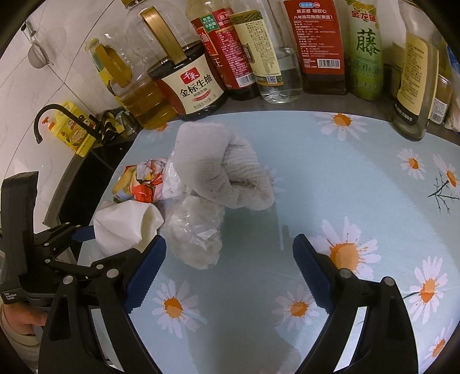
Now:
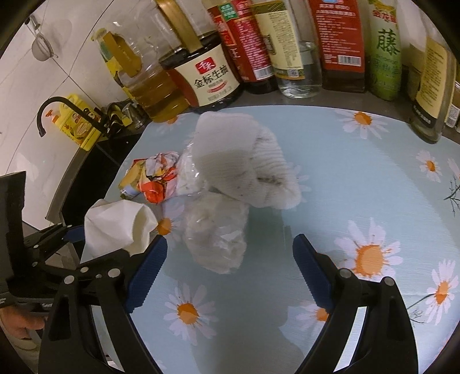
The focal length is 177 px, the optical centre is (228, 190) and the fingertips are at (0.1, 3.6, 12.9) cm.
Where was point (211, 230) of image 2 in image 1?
[189, 229]
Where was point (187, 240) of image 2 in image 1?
[169, 238]
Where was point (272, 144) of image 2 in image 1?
[246, 150]
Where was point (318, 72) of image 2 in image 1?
[298, 77]
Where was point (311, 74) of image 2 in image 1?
[291, 79]
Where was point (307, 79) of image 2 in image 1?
[287, 84]
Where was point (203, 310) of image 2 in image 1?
[187, 304]
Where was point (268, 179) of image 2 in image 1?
[243, 182]
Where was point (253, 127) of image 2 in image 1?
[224, 135]
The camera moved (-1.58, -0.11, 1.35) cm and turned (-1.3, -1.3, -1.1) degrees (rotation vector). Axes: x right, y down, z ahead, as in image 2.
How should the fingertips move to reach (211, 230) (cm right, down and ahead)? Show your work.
Same point in image 1: (189, 229)
Lens distortion: too large to triangulate
Depth by eye: about 11.4 cm
Right of the camera = (x - centre x) * depth / focal length = (211 - 228) * 11.4 / 177 = -1.1 cm
Down from the camera = (y - centre y) * depth / focal length = (230 - 190) * 11.4 / 177 = 2.6 cm
Offset = (right, down, depth) - fingertips = (-1.1, 2.6, 11.4) - (0.1, 3.6, 12.9) = (-1.2, -1.0, -1.5) cm
Between the fingers? maybe
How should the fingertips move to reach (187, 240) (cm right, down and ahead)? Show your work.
Same point in image 1: (169, 238)
Lens distortion: too large to triangulate
Depth by eye: about 12.5 cm
Right of the camera = (x - centre x) * depth / focal length = (187 - 228) * 12.5 / 177 = -2.9 cm
Down from the camera = (y - centre y) * depth / focal length = (240 - 190) * 12.5 / 177 = 3.5 cm
Offset = (right, down, depth) - fingertips = (-2.9, 3.5, 12.5) - (0.1, 3.6, 12.9) = (-3.0, -0.1, -0.4) cm
Between the fingers? maybe
